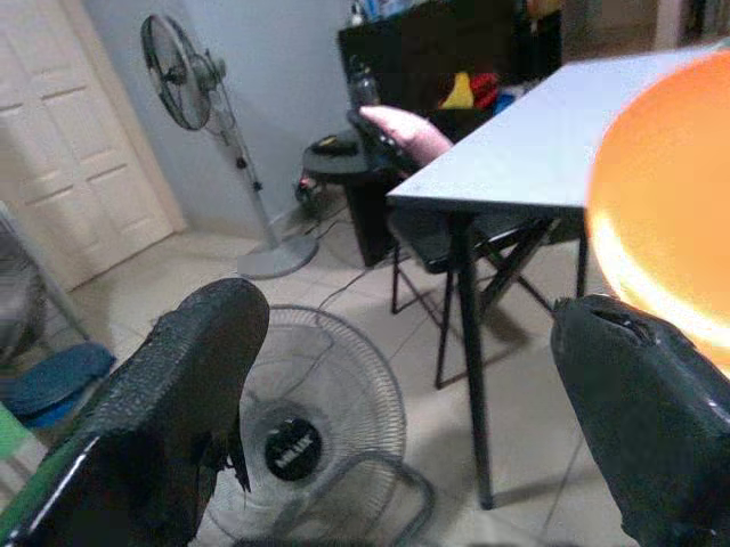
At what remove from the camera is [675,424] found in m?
0.062

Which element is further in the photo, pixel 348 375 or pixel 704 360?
pixel 348 375

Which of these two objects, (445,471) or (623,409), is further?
(445,471)

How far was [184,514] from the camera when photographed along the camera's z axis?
2.67 inches

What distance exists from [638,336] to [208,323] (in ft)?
0.222

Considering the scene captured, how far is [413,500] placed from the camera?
3.036ft

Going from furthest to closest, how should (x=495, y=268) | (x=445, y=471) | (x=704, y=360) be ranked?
1. (x=445, y=471)
2. (x=495, y=268)
3. (x=704, y=360)

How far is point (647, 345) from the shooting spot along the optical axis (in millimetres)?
71

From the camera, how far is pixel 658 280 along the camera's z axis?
0.236 metres

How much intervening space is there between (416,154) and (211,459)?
97.8 centimetres

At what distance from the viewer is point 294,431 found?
2.385 feet

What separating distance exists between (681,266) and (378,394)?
61.4 cm

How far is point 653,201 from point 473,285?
0.442m

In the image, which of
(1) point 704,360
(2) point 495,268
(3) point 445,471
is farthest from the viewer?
(3) point 445,471

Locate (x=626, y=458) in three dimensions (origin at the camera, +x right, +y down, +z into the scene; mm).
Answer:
(41, 29, 74)

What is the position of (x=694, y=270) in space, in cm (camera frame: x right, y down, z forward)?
(16.0, -0.3, 23.1)

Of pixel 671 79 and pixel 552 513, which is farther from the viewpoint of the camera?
pixel 552 513

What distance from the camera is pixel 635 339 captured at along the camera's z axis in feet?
0.239

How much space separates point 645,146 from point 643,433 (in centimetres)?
22.7

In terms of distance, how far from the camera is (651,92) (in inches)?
9.68

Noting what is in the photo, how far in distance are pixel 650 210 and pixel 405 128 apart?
2.608 ft

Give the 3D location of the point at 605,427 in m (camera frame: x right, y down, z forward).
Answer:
(0.040, 0.026, 0.080)

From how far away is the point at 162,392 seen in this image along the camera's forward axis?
0.202 feet
